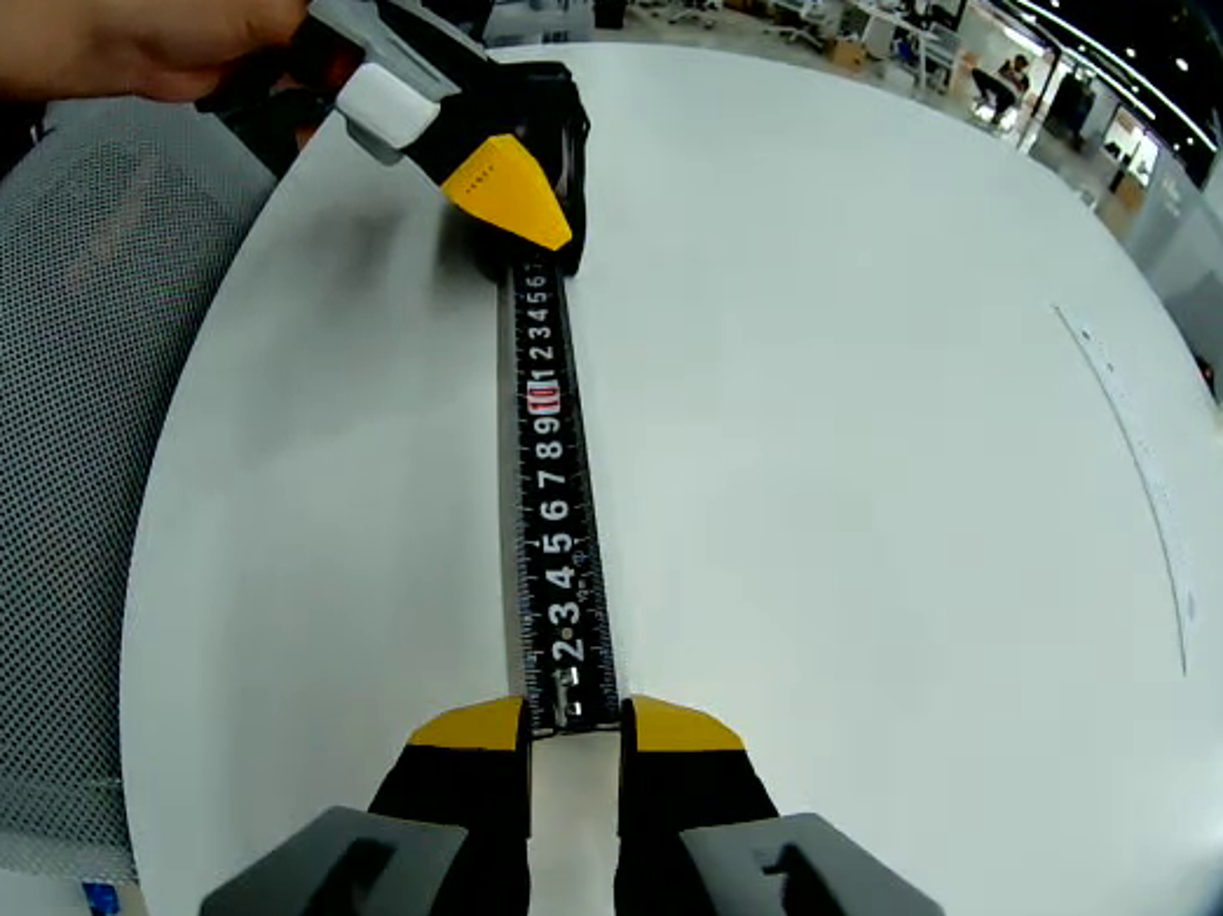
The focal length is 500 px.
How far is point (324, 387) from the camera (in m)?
0.18
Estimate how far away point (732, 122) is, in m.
0.32
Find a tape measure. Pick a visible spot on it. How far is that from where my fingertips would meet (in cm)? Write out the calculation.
Where the fingertips would meet: at (592, 681), depth ≈ 12.5 cm
Tape measure: at (558, 561), depth ≈ 12.7 cm
Ahead = object depth - fingertip depth = 12.7 - 12.5 = 0.2 cm
Right of the fingertips ≈ -0.9 cm
Down from the fingertips ≈ -3.4 cm
Total distance = √(ahead² + right² + down²) = √(0.2² + (-0.9)² + (-3.4)²) = 3.5 cm
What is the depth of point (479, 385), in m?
0.18
